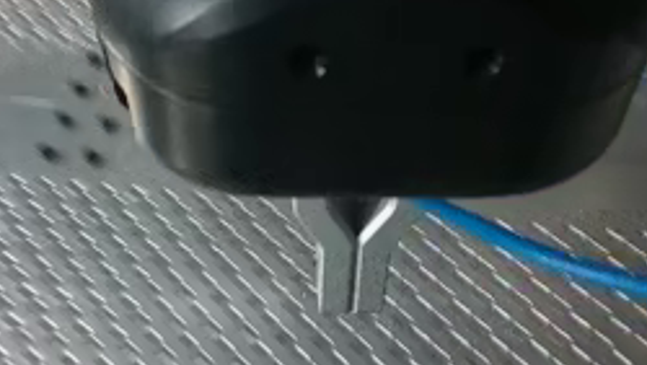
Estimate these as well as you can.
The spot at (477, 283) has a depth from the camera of 428 millimetres.
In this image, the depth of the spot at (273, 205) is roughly 470 millimetres.
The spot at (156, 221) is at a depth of 465 millimetres.
